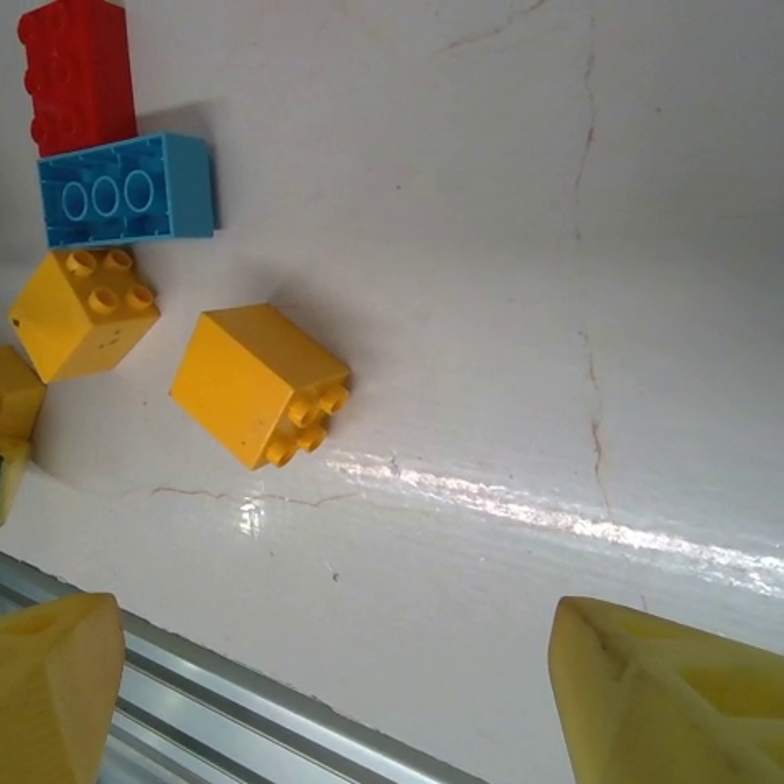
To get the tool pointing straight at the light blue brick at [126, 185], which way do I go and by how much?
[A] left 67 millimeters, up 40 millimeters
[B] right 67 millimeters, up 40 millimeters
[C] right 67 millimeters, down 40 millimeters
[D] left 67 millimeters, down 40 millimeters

[A]

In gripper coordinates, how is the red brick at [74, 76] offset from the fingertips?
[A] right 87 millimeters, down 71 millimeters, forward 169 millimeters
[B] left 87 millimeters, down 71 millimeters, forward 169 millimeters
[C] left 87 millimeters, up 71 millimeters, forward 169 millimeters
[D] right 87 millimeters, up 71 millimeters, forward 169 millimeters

[C]

